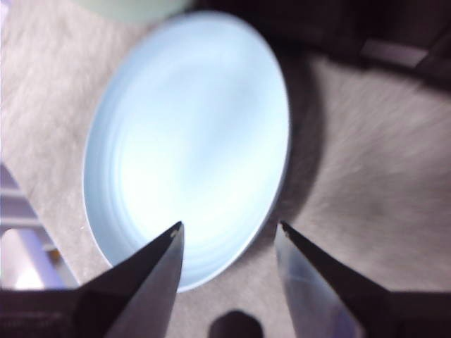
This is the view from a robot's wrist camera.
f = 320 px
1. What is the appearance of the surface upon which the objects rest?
Greyish and textured, possibly carpet
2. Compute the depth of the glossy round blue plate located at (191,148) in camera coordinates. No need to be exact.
Close to 0.25 metres.
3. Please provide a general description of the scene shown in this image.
A pale blue, round, plate-like object lies on a greyish, textured surface, with the two dark tips of a gripper in the foreground. A blurred green object is partly visible at the top, beside a dark area that extends toward the upper right. Further partial objects, including something whitish and purple, appear at the lower left edge.
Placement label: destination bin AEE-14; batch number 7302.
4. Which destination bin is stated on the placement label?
AEE-14
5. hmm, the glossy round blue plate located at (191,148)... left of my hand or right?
The answer is left.
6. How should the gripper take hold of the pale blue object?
Grip it gently by its rim
